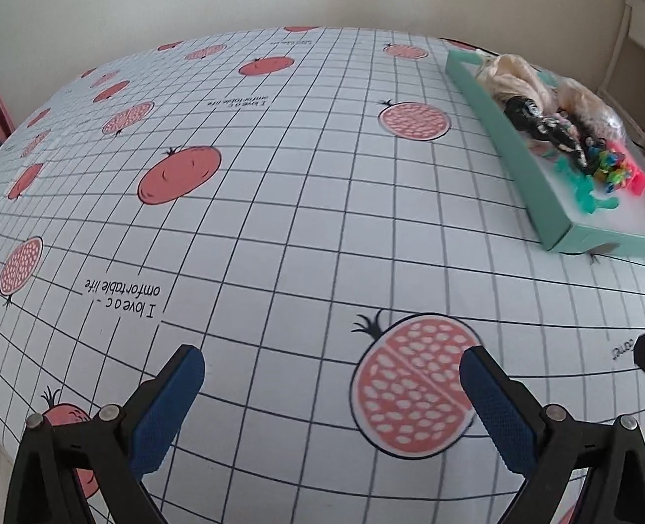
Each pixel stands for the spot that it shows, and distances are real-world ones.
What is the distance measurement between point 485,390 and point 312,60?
390 mm

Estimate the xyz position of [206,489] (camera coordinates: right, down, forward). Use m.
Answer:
(-0.051, 0.098, 0.098)

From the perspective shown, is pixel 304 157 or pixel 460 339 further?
pixel 304 157

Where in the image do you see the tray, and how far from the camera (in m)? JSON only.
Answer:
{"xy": [506, 128], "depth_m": 0.191}

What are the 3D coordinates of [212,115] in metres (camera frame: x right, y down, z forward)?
(-0.106, -0.140, 0.256)

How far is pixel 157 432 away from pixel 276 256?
11.1 cm

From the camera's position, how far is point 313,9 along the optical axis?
0.45 metres

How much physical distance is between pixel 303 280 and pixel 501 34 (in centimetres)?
63.2

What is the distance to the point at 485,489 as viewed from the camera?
92 millimetres

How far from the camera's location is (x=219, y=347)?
13.6 centimetres

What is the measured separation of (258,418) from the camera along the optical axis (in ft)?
0.39

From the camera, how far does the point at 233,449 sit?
0.359 ft

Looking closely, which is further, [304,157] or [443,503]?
[304,157]

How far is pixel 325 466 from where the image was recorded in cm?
10.5

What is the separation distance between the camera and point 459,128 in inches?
9.08

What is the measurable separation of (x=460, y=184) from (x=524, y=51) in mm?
533

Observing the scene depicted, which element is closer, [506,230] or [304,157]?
[506,230]

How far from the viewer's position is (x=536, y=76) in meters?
0.21
